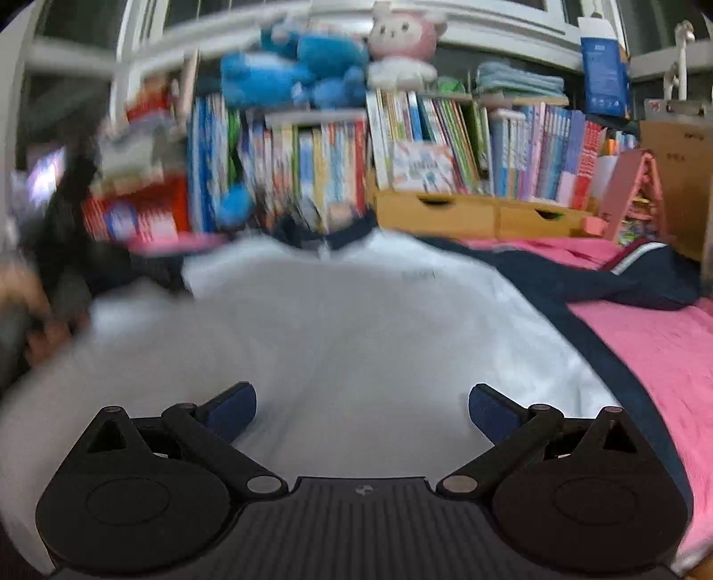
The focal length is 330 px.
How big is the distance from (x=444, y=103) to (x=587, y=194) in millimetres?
359

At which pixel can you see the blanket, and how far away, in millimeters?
(646, 348), 211 millimeters

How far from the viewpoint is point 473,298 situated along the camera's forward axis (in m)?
0.274

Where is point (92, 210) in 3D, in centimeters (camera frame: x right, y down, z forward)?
(-62.6, -22.5, 55.4)

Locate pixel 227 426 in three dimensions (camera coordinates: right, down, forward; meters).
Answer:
(-0.046, 0.040, 0.100)

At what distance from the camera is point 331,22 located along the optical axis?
1.912 feet

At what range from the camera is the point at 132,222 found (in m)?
0.569

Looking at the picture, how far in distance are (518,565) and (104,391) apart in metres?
0.190

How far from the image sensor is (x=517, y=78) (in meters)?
0.534

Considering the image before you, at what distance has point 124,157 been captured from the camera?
1.548ft

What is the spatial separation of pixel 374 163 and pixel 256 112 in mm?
256

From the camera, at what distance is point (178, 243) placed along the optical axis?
1.787 feet

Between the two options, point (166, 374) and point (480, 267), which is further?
point (480, 267)

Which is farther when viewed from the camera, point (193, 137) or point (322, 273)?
point (193, 137)

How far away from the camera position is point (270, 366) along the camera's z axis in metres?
0.174

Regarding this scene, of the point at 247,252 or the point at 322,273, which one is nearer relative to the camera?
the point at 322,273

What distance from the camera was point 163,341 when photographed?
0.190 meters

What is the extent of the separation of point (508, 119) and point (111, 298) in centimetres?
68.9
